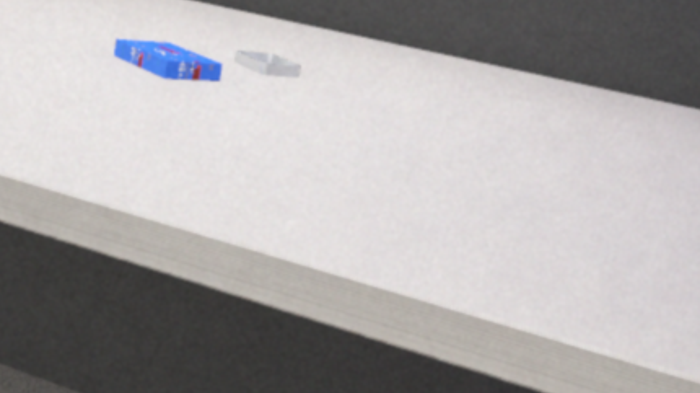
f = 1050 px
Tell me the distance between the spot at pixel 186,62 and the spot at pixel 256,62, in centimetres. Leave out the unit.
13.6
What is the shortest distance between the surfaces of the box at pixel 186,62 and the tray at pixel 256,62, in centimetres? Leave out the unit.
8.0
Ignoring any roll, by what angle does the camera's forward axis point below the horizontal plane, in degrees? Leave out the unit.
15
